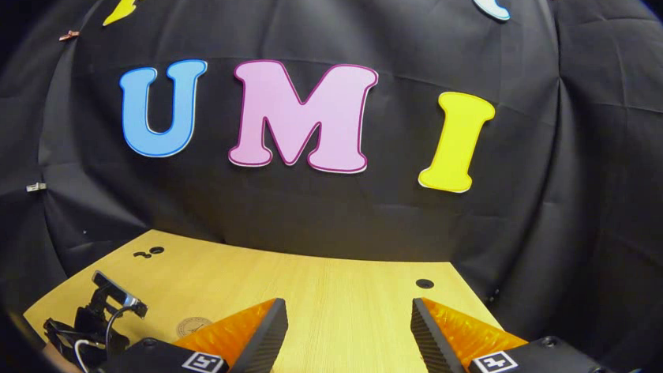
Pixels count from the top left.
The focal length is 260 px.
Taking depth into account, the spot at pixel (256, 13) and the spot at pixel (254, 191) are fifty-seven centimetres apart.
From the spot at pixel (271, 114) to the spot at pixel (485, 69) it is sixty-one centimetres.
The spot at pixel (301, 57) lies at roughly fifty-six centimetres from the camera.
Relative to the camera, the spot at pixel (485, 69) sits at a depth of fifty-five centimetres.
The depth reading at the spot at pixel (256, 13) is fifty-two centimetres.
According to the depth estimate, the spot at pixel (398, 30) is fifty-four centimetres from the camera.
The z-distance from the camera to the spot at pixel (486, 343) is eight centimetres.
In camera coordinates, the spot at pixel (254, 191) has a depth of sixty-nine centimetres.
